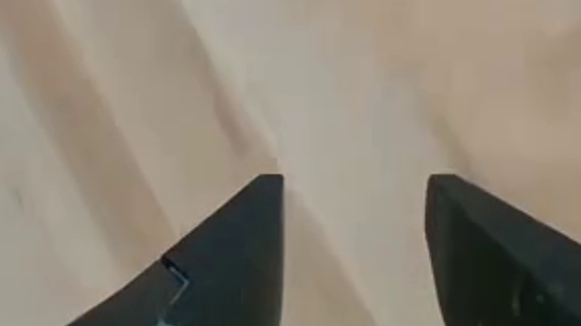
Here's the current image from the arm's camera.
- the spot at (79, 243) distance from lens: 235 millimetres.
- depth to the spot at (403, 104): 179 millimetres.
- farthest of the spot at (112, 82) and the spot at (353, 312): The spot at (112, 82).
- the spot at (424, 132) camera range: 176 millimetres.
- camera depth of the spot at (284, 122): 196 millimetres.
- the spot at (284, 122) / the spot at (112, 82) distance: 69 millimetres.
